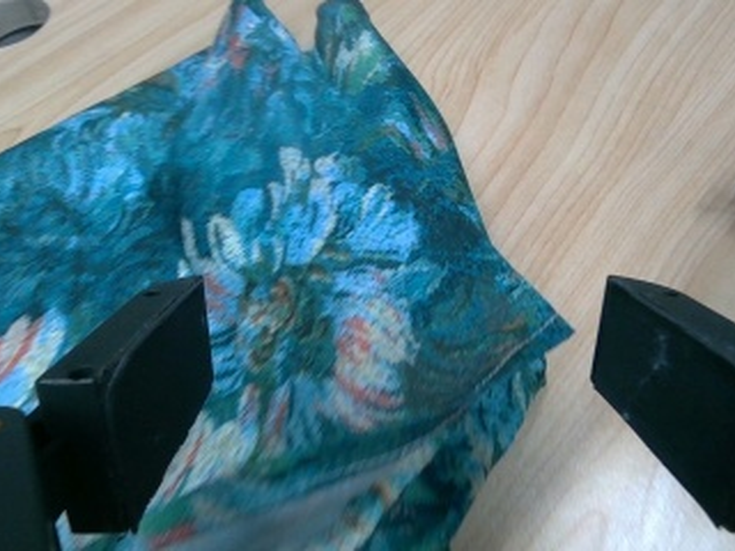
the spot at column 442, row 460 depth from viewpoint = 5 in
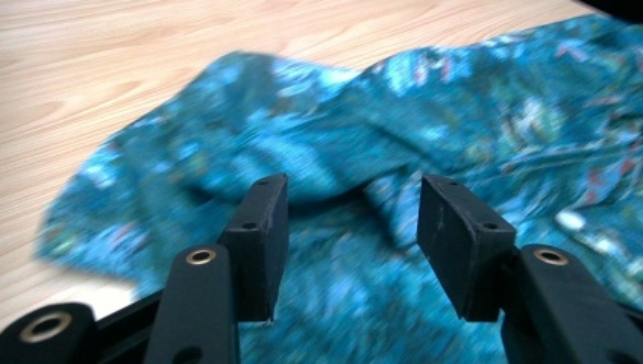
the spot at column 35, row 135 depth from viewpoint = 8 in
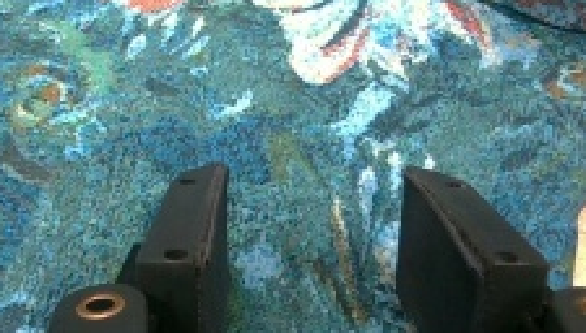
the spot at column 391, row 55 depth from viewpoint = 5 in
